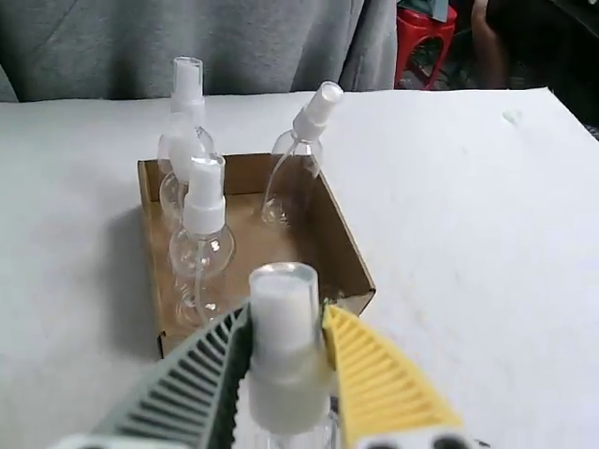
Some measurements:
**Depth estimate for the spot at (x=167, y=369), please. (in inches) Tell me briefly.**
In camera coordinates, the spot at (x=167, y=369) has a depth of 3.7 inches.

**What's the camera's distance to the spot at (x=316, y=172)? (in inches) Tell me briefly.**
Measured from the camera, the spot at (x=316, y=172) is 14.0 inches away.

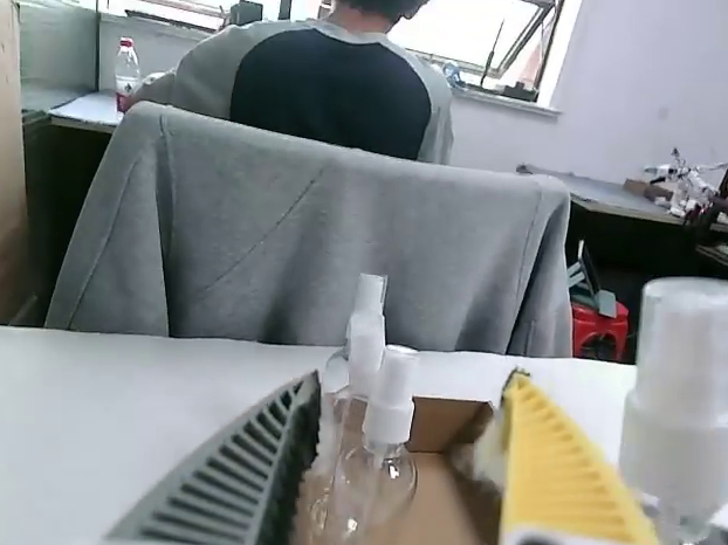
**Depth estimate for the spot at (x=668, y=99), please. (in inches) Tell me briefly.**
In camera coordinates, the spot at (x=668, y=99) has a depth of 97.2 inches.

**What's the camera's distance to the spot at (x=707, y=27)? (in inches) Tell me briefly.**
Measured from the camera, the spot at (x=707, y=27) is 93.6 inches away.

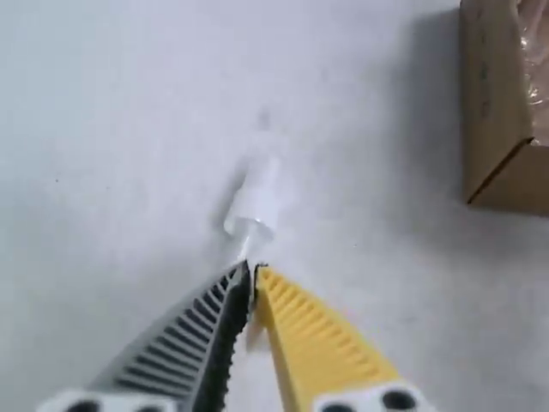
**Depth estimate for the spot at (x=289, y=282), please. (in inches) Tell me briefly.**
In camera coordinates, the spot at (x=289, y=282) has a depth of 4.8 inches.

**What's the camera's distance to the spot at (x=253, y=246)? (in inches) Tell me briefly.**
Measured from the camera, the spot at (x=253, y=246) is 6.7 inches away.

